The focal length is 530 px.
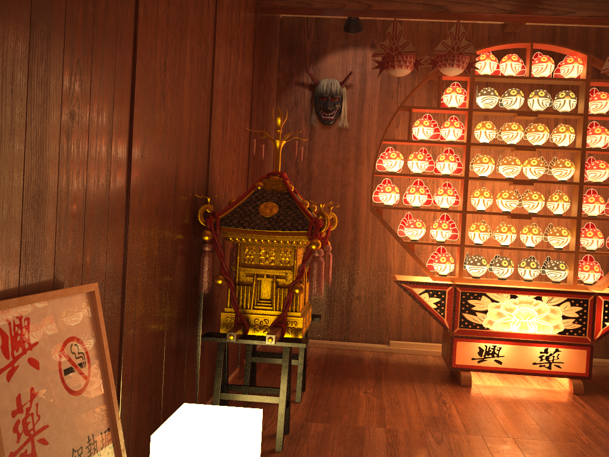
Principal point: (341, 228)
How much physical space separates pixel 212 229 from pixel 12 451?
1.37m

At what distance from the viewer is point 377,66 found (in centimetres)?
329

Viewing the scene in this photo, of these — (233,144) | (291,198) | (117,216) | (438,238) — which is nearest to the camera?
(117,216)

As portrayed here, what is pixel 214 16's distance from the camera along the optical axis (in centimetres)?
247

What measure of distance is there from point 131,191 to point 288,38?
109 inches

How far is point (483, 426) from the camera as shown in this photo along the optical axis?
2604mm

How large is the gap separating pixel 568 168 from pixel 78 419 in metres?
3.08

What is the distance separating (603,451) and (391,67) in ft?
7.58

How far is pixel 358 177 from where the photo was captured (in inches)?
160

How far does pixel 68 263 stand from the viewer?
4.51 ft

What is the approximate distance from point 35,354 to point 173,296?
99 cm

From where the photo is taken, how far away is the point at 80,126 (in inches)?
55.0

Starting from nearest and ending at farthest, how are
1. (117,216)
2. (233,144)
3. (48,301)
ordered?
(48,301) < (117,216) < (233,144)

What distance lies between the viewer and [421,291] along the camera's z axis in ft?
10.9

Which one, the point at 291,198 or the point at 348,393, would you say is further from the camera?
the point at 348,393

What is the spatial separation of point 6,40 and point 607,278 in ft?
11.2

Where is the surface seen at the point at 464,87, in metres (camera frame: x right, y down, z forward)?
(0.94, -1.08, 4.01)

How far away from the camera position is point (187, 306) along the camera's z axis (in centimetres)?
232

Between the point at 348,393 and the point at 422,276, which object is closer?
the point at 348,393

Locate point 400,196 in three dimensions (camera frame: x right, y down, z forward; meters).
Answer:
(0.46, -0.25, 4.06)

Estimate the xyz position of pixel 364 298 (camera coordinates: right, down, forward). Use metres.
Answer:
(0.18, 0.54, 4.09)

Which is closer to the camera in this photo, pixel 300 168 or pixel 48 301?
pixel 48 301

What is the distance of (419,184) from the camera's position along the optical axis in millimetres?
3546
